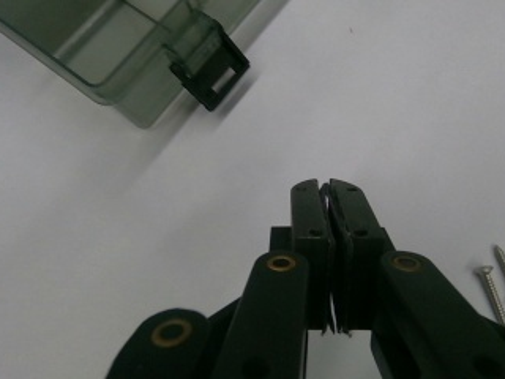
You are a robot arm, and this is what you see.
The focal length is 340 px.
camera-to-black latch distance: 138 mm
object width the black latch: 30 mm
